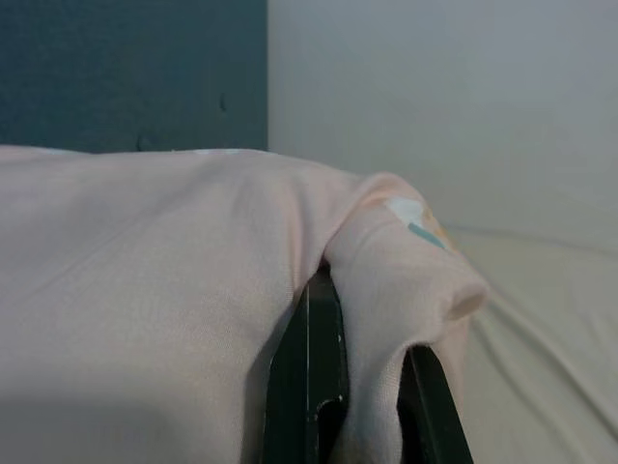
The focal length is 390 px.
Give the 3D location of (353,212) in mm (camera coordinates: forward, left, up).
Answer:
(120, -15, 5)

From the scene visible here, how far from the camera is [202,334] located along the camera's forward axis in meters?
0.079

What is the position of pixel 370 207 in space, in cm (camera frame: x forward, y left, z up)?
(12.2, -2.0, 0.6)

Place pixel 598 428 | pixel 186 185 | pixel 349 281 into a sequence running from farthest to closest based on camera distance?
1. pixel 598 428
2. pixel 186 185
3. pixel 349 281

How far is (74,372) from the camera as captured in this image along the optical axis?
0.223ft

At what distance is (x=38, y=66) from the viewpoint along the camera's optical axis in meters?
0.317

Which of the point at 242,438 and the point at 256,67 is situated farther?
the point at 256,67

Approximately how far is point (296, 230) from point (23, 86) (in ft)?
1.028

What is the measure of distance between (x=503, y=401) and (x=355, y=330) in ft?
1.782

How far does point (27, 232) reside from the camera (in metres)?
0.101

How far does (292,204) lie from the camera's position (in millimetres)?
120

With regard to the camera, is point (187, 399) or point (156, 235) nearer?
point (187, 399)

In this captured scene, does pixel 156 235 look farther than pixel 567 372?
No

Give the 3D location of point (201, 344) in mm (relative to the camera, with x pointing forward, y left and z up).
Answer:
(77, 20, -23)

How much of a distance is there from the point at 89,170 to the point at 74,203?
0.020 metres

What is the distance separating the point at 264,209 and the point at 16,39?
305 mm

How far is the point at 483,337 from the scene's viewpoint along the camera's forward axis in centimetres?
60.1

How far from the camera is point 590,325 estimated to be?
628 mm

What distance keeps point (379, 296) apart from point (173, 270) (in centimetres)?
4.7

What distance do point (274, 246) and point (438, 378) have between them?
54 mm

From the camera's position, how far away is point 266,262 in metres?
0.101

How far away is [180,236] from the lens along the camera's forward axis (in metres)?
0.102

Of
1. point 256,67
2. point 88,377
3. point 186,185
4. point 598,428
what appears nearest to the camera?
point 88,377
